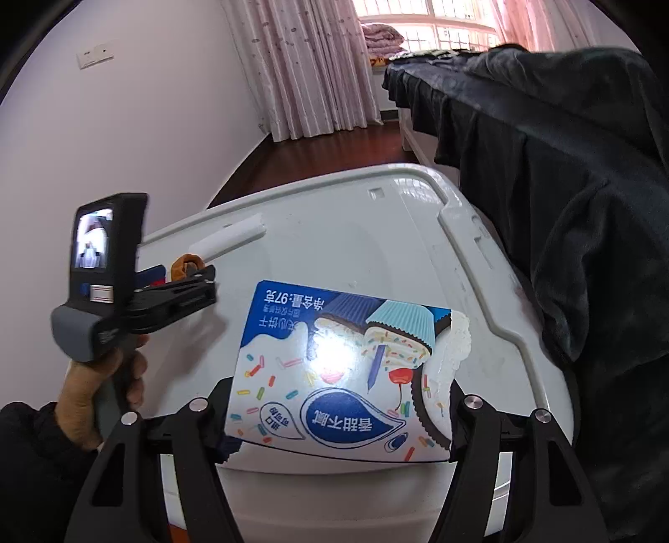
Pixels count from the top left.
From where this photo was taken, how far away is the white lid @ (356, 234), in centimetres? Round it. 28 cm
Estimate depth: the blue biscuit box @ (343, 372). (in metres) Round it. 0.08 m
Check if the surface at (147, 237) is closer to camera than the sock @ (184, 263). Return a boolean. false
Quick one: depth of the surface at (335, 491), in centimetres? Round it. 13 cm
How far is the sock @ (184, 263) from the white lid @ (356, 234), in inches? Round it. 8 in
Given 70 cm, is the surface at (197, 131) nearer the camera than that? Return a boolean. false
